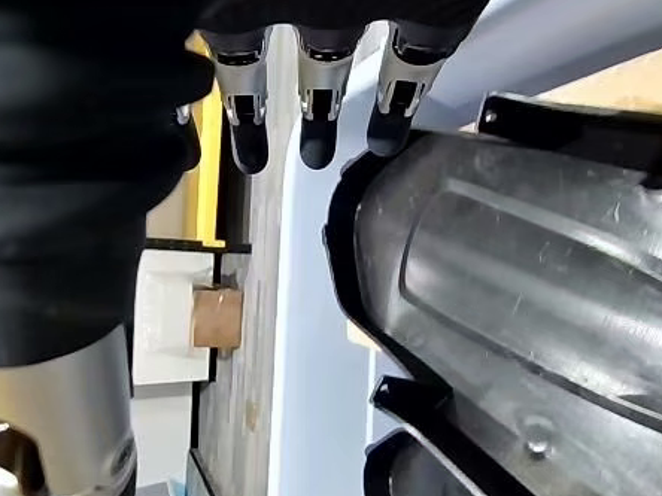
Of the spot at (260, 58) and the spot at (606, 414), the one in front from the camera's view is the spot at (260, 58).
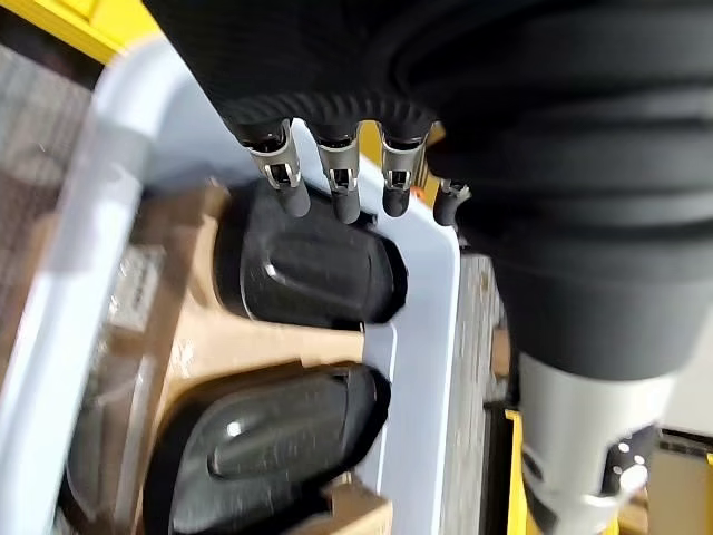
Of the spot at (49, 95) and the spot at (233, 201), the one in front from the camera's view is the spot at (233, 201).
